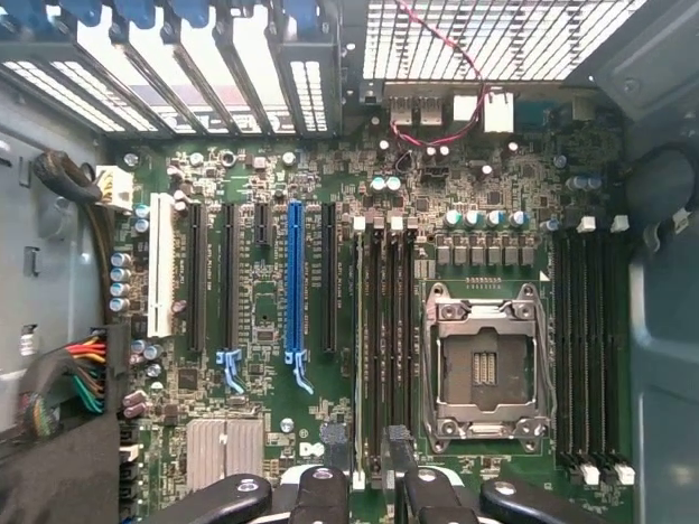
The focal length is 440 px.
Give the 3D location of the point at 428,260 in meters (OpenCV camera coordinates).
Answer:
(0.049, -0.001, 0.276)

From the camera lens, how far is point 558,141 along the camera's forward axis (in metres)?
0.282

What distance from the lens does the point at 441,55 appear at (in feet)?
0.720

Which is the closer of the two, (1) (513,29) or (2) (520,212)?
(1) (513,29)

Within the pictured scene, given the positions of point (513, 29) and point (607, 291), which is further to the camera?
point (607, 291)

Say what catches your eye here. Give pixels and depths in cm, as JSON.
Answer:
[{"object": "green motherboard", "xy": [258, 220], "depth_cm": 26.8}]

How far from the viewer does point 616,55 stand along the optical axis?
0.212 metres

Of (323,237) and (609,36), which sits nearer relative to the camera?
(609,36)

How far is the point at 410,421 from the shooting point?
268 mm

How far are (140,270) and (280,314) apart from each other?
0.092 meters

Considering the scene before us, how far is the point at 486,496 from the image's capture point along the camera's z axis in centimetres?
9.9

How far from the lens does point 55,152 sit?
0.218 metres

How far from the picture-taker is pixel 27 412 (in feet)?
0.651

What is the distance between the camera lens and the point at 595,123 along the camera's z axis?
28.2 cm

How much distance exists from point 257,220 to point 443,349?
13.8 cm

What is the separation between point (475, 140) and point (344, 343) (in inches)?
5.95

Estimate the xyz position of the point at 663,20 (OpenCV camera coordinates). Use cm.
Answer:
(12.8, -9.9, 18.1)

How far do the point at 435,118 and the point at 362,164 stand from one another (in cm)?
5.2
